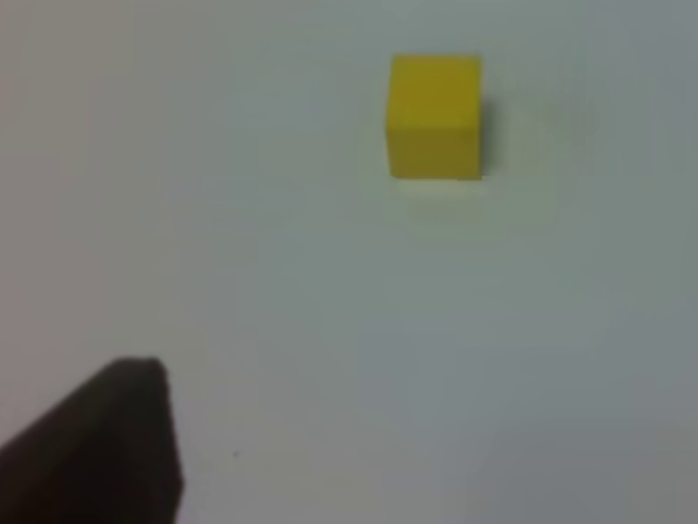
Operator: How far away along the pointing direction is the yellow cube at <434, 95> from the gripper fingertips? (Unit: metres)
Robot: 0.274 m
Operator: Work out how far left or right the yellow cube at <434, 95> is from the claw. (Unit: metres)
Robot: left 0.005 m
